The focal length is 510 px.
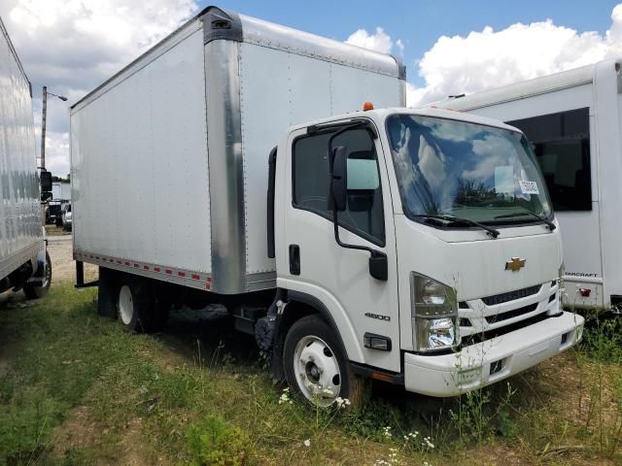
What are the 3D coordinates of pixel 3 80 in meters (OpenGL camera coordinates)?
(-3.50, 1.74, -5.82)

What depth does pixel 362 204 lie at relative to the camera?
3797 millimetres

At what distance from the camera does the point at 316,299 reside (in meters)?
4.16

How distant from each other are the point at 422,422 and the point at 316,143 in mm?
2405

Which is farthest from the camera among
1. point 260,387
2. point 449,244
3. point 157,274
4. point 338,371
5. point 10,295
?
point 10,295

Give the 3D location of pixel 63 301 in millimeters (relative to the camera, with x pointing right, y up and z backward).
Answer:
(-4933, -1367, -10203)

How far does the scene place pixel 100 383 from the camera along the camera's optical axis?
17.0 feet

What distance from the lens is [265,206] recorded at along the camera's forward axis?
488 cm

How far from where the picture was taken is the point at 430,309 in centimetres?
339

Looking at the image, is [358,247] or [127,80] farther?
[127,80]

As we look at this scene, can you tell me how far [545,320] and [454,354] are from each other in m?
1.28

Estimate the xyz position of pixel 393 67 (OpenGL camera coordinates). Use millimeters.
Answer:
(948, 1912, -5902)

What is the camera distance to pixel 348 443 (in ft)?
12.2

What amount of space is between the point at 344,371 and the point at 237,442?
3.27 ft

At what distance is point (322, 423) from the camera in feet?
12.8

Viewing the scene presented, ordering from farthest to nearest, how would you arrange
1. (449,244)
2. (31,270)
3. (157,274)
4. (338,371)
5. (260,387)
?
(31,270) → (157,274) → (260,387) → (338,371) → (449,244)

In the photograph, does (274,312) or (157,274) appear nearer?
(274,312)

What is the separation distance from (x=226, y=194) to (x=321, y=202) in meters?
0.99

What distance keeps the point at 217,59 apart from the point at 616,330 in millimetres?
5079

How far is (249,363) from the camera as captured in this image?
19.1ft

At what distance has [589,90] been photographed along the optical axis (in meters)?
5.39

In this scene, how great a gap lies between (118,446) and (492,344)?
292 centimetres
